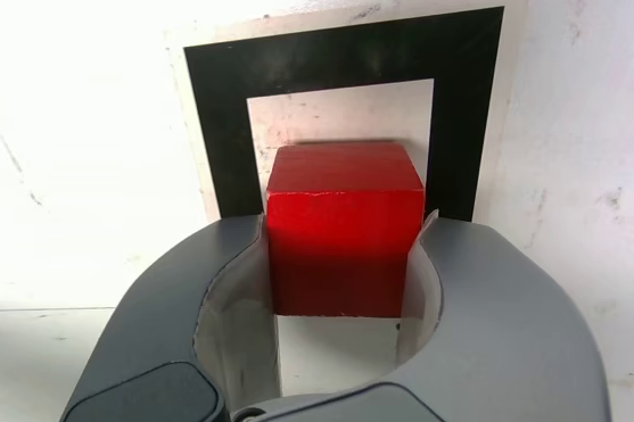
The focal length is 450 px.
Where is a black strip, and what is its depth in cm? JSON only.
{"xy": [450, 49], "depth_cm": 13.5}
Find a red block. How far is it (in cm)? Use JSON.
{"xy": [344, 200], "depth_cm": 10.8}
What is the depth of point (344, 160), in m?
0.131
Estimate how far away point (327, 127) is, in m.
0.154
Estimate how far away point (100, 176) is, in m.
0.174
